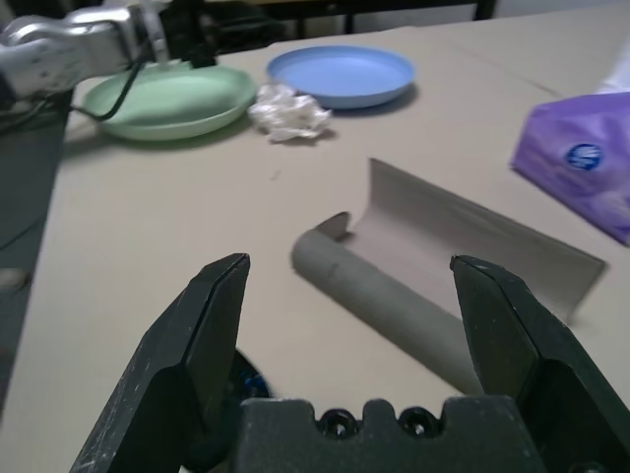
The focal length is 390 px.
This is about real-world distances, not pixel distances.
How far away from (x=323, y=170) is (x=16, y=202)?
1.945 metres

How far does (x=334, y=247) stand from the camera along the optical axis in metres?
0.244

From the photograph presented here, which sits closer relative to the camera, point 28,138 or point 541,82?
point 541,82

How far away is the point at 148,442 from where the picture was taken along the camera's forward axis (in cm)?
6.9

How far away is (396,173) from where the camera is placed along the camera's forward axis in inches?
10.53

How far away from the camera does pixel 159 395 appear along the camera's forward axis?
73mm

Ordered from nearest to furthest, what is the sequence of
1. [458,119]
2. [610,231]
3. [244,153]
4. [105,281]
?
[105,281], [610,231], [244,153], [458,119]

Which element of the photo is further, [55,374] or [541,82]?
[541,82]

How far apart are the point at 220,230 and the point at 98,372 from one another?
4.93 inches

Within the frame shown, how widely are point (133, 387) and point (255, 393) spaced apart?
4.56 inches

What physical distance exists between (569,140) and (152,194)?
338 millimetres

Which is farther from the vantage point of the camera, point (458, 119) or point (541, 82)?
point (541, 82)

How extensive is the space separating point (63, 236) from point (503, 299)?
0.295 metres

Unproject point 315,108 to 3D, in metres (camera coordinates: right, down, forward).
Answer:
(0.005, -0.128, 0.390)

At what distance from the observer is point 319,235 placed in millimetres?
252

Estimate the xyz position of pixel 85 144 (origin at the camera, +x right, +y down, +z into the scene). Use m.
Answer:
(-0.226, -0.092, 0.386)

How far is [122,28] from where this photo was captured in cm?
34.3

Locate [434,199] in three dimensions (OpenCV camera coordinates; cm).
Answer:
(8.2, -2.4, 25.6)

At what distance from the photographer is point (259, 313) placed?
232 mm

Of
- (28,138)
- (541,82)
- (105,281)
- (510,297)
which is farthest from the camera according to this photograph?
(28,138)

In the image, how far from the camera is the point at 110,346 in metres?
0.213

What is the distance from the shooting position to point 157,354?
7.7 centimetres

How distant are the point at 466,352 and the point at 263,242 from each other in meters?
0.151
